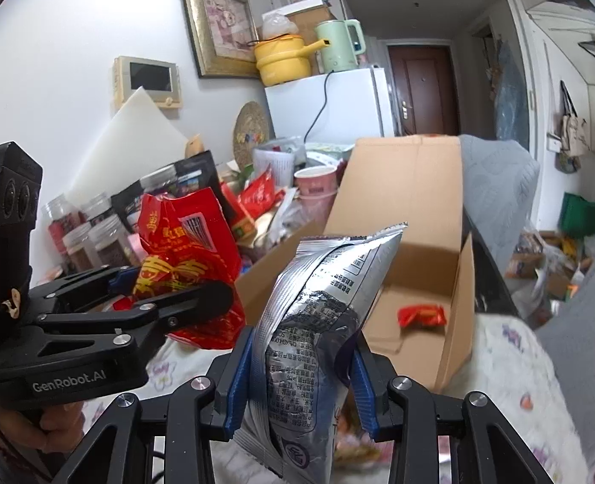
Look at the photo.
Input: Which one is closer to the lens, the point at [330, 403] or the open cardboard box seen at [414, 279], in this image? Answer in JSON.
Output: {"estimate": "point at [330, 403]"}
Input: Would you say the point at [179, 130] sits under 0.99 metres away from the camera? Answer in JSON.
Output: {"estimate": true}
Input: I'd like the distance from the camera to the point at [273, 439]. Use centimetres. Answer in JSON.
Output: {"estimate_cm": 8.0}
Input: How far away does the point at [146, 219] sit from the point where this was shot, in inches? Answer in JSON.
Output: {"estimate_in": 5.9}
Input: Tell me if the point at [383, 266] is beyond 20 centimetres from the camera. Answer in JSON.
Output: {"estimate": false}
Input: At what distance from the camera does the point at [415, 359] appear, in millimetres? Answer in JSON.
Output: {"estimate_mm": 280}
